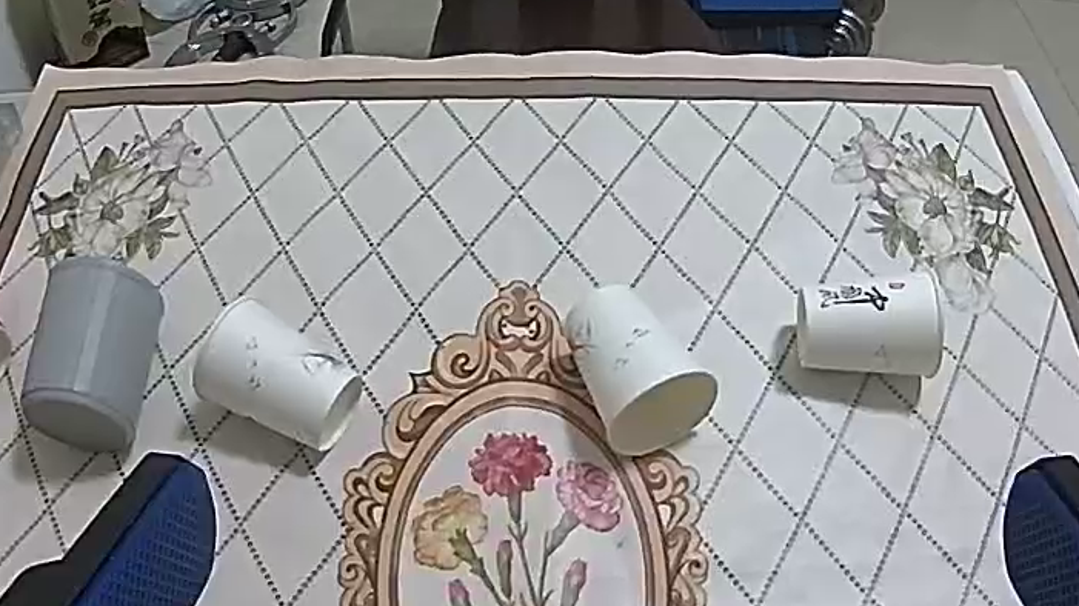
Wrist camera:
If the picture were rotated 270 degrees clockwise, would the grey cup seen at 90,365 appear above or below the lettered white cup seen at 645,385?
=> Below
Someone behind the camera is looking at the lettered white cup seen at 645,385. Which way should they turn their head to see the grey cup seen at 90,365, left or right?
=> Left
